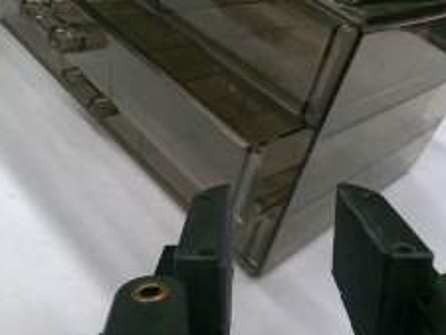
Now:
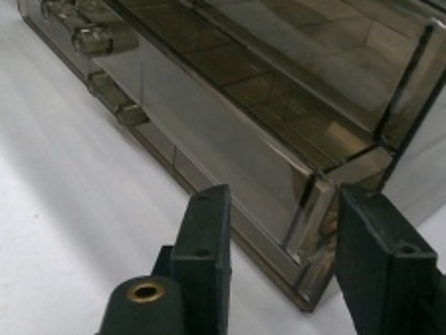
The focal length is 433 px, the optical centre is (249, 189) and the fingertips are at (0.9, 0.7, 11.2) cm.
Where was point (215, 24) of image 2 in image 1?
[176, 28]
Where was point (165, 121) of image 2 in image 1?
[132, 111]
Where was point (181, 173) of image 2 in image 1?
[146, 160]
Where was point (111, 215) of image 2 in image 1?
[82, 194]
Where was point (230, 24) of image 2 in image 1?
[189, 28]
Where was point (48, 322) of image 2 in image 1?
[26, 283]
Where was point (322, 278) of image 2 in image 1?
[265, 244]
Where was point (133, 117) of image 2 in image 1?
[103, 109]
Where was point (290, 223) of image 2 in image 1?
[234, 191]
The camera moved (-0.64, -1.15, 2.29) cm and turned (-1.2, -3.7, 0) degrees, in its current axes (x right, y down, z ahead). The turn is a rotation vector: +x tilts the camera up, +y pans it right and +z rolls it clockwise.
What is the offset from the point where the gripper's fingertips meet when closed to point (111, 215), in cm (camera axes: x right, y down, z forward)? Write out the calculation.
Match in image 1: (82, 194)
Lens distortion: small
With the camera's turn undone = (82, 194) rotated by (1.2, 3.7, 0) degrees = (113, 185)
Shift in y = 185 - 215 = -30 px
Pixels from centre = 185 - 189 = -4 px
Depth = (focal length * move down - pixels from centre * move ahead) / shift = (433 * (-1.15) - (-4) * 2.29) / (-30) = (-497.95 - (-9.16)) / (-30) = -488.79 / (-30) = 16.3 cm
Right of the camera = (x - centre x) * depth / focal length = (111 - 249) * 16.3 / 433 = -5.2 cm
Down from the camera = (y - centre y) * depth / focal length = (215 - 189) * 16.3 / 433 = 1.0 cm
From the fingertips = (right, down, depth) - fingertips = (-5.2, 1.0, 16.3) - (0.9, 0.7, 11.2) = (-6.1, 0.3, 5.1) cm
Between the fingers? no
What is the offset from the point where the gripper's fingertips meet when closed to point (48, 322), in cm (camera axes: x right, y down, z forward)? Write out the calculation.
Match in image 1: (26, 283)
Lens distortion: small
With the camera's turn undone = (26, 283) rotated by (1.2, 3.7, 0) degrees = (61, 271)
Shift in y = 271 - 322 = -51 px
Pixels from centre = 271 - 189 = 82 px
Depth = (focal length * move down - pixels from centre * move ahead) / shift = (433 * (-1.15) - 82 * 2.29) / (-51) = (-497.95 - 187.78) / (-51) = -685.73 / (-51) = 13.4 cm
Right of the camera = (x - centre x) * depth / focal length = (48 - 249) * 13.4 / 433 = -6.2 cm
Down from the camera = (y - centre y) * depth / focal length = (322 - 189) * 13.4 / 433 = 4.1 cm
From the fingertips = (right, down, depth) - fingertips = (-6.2, 4.1, 13.4) - (0.9, 0.7, 11.2) = (-7.1, 3.4, 2.2) cm
Between the fingers? no
